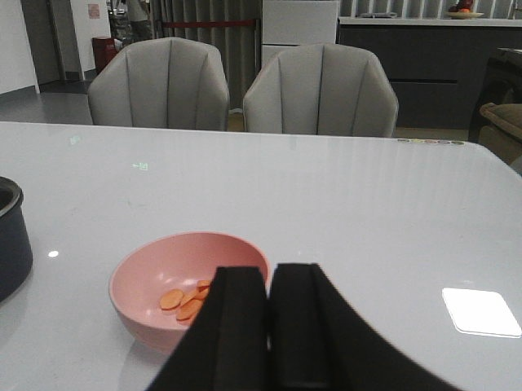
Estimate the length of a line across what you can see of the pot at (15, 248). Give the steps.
True size: about 10.7 cm
Opposite edges: (16, 184), (16, 289)
Apparent size = 289 - 184 = 105 px
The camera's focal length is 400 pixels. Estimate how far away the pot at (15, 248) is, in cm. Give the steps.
Depth = focal length * true size / apparent size = 400 * 10.7 / 105 = 40.8 cm
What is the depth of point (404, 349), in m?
0.34
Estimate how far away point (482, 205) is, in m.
0.58
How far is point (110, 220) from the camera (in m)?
0.54
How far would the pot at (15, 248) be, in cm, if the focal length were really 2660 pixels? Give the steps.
Depth = focal length * true size / apparent size = 2660 * 10.7 / 105 = 271.1 cm
